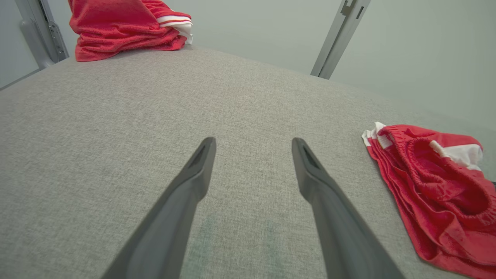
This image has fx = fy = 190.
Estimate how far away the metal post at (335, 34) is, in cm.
63.6
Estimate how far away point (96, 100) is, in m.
0.209
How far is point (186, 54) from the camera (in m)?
0.350
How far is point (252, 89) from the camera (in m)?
0.285
